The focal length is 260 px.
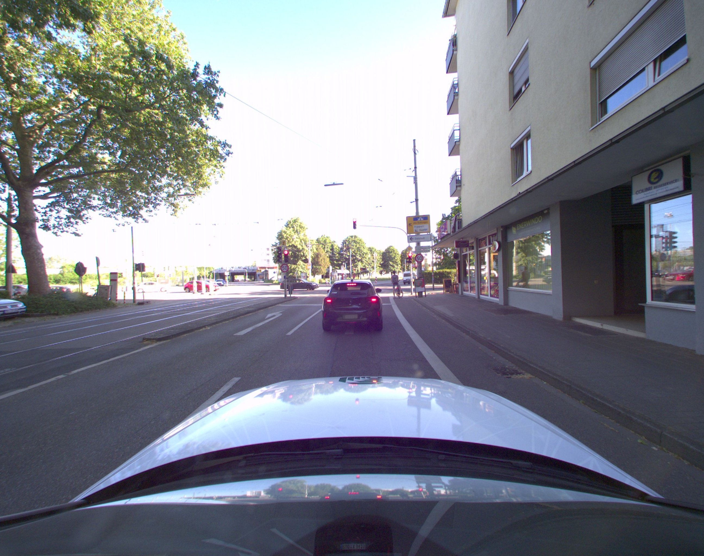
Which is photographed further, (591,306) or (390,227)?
(390,227)

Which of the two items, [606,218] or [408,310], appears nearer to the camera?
[606,218]

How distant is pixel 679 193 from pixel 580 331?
2989 millimetres

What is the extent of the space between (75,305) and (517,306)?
21.5 m

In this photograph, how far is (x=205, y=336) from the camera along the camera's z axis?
7.01 meters

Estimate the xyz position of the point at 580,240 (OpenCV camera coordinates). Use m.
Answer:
(5.95, -0.93, 6.99)

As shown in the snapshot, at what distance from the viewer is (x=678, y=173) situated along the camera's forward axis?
4192 mm

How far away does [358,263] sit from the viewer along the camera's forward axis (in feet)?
248

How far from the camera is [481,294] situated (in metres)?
13.4

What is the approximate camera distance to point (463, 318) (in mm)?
8207

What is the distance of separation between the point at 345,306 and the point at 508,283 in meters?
7.21

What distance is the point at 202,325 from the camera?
792 cm

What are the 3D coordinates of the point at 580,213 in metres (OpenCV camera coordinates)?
(5.93, -1.64, 6.99)

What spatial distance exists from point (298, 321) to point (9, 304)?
530 inches

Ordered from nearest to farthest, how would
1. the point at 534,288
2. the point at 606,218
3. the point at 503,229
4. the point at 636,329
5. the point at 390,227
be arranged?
the point at 636,329, the point at 606,218, the point at 534,288, the point at 503,229, the point at 390,227

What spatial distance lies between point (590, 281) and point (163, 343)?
10893mm

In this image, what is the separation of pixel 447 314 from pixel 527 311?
256 cm

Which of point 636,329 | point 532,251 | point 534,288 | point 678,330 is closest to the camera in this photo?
point 678,330

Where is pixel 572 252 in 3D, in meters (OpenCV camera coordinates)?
(5.77, -0.63, 7.03)

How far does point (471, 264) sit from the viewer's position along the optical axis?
49.7ft

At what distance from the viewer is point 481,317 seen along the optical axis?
811 centimetres

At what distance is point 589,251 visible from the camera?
696cm

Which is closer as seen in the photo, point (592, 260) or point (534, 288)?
point (592, 260)
